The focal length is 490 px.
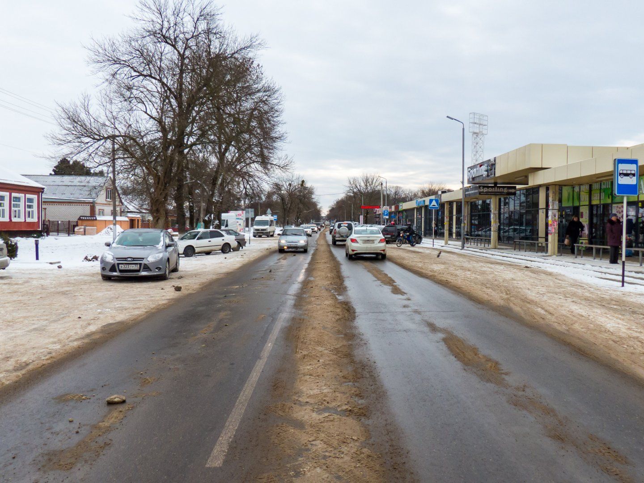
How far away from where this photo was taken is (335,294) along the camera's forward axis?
11.2 meters

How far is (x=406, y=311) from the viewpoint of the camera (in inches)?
358

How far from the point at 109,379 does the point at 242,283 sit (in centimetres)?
817

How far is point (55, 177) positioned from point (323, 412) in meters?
80.3

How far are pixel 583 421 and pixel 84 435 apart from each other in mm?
4100

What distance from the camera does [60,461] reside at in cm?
344

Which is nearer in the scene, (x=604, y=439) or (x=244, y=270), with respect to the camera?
(x=604, y=439)

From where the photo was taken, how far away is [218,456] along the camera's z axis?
3.48 m

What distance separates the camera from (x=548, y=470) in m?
3.34

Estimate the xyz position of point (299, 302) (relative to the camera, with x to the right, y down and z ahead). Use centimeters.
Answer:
(-46, 125, 1000)

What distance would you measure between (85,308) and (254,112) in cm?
2179

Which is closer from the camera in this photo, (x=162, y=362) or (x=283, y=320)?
(x=162, y=362)

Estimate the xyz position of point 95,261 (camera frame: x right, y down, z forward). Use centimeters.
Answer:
(-1011, 89, 2175)

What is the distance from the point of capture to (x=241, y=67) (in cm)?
2767

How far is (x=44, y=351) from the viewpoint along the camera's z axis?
6.27 meters

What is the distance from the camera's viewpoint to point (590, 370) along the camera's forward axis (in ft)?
18.4

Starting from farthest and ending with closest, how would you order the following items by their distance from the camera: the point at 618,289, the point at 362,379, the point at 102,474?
1. the point at 618,289
2. the point at 362,379
3. the point at 102,474

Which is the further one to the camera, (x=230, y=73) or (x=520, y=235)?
(x=520, y=235)

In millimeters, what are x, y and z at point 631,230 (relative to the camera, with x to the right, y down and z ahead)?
(14192, -482, 22606)

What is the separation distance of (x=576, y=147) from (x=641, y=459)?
26286mm

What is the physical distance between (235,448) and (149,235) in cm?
1261

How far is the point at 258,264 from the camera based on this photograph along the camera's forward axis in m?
19.9

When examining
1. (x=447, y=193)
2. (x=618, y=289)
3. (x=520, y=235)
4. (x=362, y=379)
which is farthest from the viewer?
(x=447, y=193)
